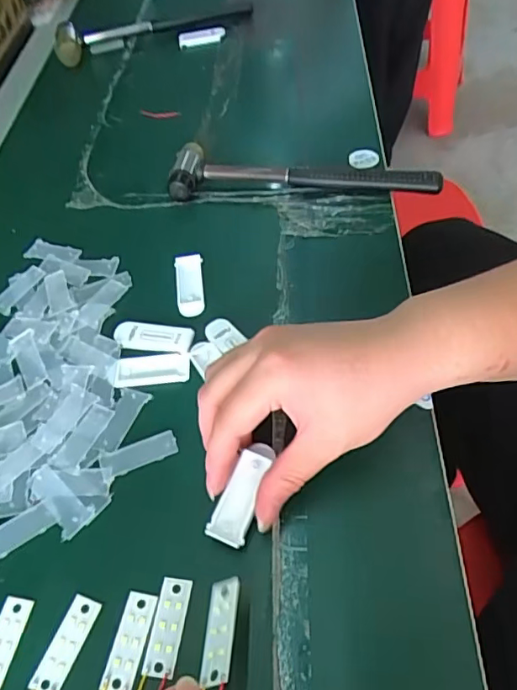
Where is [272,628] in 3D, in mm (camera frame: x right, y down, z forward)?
(7, 145, 272)

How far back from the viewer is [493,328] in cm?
28.8

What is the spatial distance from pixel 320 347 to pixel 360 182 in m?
0.23

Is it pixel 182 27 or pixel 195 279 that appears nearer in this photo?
pixel 195 279

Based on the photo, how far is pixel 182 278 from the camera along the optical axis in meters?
0.41

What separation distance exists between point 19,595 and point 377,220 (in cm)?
36.8

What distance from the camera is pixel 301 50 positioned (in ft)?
3.69

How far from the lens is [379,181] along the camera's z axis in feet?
1.49

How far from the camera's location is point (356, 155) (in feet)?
1.63

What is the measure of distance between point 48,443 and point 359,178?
323 millimetres

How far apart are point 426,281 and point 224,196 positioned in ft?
0.78

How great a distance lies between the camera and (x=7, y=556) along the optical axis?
305 millimetres

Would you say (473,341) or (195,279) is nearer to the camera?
(473,341)

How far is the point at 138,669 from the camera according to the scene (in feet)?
0.88

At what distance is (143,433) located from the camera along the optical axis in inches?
13.54

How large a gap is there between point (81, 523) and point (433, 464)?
0.21m

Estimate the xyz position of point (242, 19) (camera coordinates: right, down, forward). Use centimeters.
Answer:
(-2.0, -41.0, 67.2)

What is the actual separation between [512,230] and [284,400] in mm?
1508

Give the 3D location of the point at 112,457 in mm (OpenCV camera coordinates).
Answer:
(-92, 70, 334)

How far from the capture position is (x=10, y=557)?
305mm

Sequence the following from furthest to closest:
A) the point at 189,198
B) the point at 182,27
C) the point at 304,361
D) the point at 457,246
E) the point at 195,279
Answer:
the point at 182,27
the point at 457,246
the point at 189,198
the point at 195,279
the point at 304,361

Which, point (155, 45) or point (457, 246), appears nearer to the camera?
point (457, 246)

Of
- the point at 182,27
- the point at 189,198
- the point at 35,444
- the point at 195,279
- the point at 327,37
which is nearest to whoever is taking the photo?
the point at 35,444
